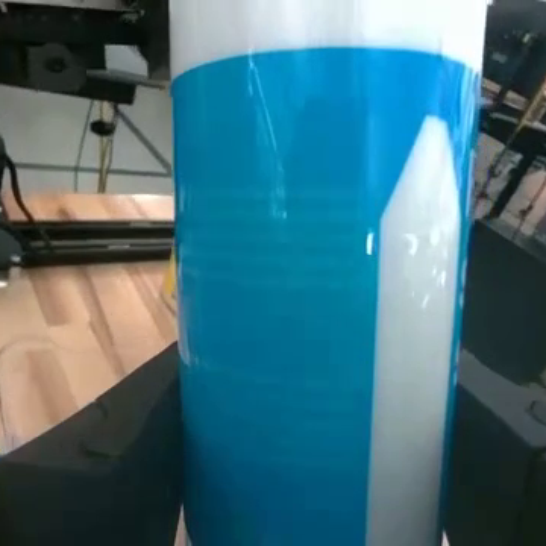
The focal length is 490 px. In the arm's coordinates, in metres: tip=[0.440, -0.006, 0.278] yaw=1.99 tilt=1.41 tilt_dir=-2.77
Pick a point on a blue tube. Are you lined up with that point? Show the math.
Blue tube: pixel (319, 288)
Going straight down, the gripper lands: below the picture
Gap right in the picture ~ -0.010 m
Gap up in the picture ~ -0.025 m (measured in the arm's xy plane; from this camera angle, the point appears above the landing spot)
Picture right, in the arm's axes = (cos(yaw), sin(yaw)) = (cos(1.99), sin(1.99)) = (-0.407, 0.913)
Picture up, in the arm's axes = (-sin(yaw), cos(yaw)) = (-0.913, -0.407)
Move = gap right * picture right + gap up * picture up = -0.010 * (-0.407, 0.913) + (-0.025) * (-0.913, -0.407) = (0.027, 0.001) m
Target = tip + move = (0.440, -0.006) + (0.027, 0.001) = (0.467, -0.005) m
Distance to move = sqrt(0.027**2 + 0.001**2) = 0.027 m
Lined up (within 0.02 m)? 0.027 >= 0.02, so no
